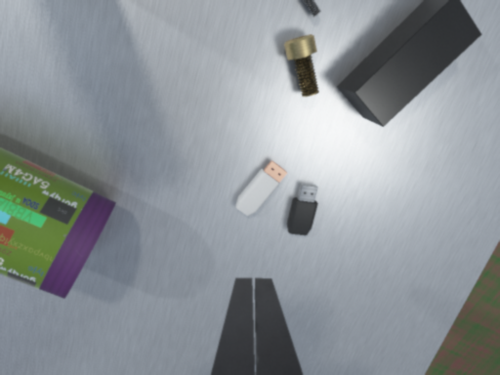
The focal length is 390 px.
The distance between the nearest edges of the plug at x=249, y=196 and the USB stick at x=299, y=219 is 1.4 centimeters.
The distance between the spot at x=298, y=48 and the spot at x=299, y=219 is 11.7 centimeters.
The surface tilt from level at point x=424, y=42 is 0 deg.
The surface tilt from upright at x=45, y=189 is 21 deg.
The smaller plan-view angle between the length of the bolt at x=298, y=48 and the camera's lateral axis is 74 deg.
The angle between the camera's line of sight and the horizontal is 68 deg.
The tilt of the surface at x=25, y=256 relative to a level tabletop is 1 deg.
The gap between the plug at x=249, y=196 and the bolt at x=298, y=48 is 4.7 centimeters.
